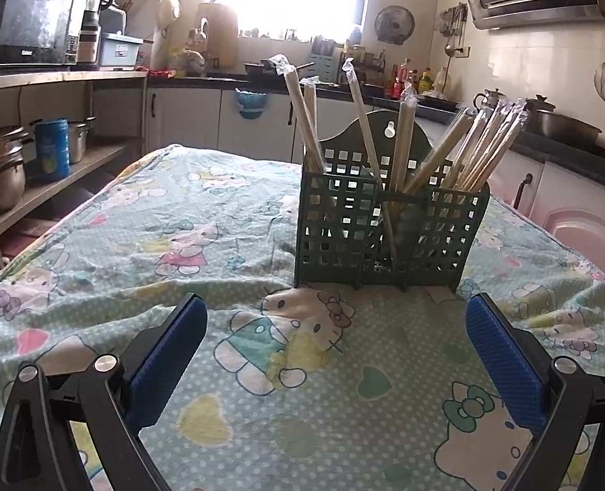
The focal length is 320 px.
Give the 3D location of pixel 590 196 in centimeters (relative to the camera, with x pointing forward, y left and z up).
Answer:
(40.9, -53.4, 7.6)

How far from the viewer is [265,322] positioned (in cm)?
24.0

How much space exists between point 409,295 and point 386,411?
0.456 feet

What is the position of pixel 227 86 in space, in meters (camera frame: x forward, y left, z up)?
(1.453, 0.400, 0.799)

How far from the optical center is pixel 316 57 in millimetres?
1893

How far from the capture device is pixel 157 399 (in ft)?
0.248

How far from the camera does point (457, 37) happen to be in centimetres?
154.7

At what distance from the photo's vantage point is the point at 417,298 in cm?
28.7

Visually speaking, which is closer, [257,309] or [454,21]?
[257,309]

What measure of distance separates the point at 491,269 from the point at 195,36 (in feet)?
6.108

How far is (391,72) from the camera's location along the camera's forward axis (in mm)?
1880

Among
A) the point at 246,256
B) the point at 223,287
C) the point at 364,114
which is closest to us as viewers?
the point at 364,114

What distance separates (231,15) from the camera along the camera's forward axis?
1678 millimetres

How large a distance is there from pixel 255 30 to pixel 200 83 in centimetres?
78.0

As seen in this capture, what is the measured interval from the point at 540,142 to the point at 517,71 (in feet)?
3.275

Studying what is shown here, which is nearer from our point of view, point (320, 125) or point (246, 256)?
point (246, 256)

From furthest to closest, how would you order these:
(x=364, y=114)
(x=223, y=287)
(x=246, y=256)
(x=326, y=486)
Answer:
(x=246, y=256), (x=223, y=287), (x=364, y=114), (x=326, y=486)

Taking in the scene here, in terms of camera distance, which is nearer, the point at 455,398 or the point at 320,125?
the point at 455,398

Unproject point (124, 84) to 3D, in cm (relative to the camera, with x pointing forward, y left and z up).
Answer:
(135.0, 97.7, 81.5)

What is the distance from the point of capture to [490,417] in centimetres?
16.5

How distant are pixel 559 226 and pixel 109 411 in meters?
0.717

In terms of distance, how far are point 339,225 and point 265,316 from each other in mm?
99

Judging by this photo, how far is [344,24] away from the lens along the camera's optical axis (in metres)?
1.870
